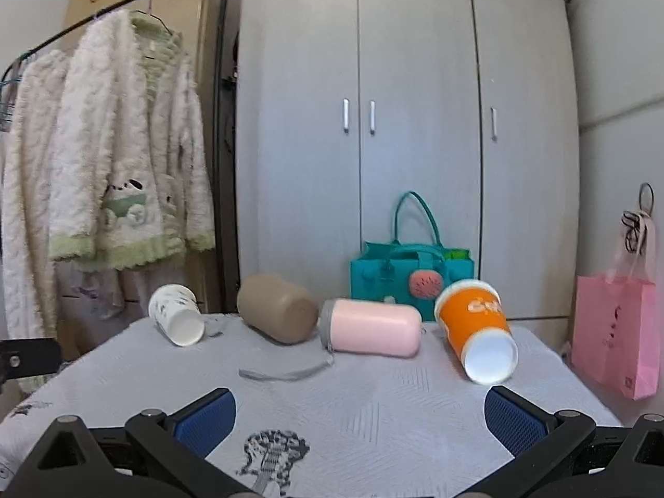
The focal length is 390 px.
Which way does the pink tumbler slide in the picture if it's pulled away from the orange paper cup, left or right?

left

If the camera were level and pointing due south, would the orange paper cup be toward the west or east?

west

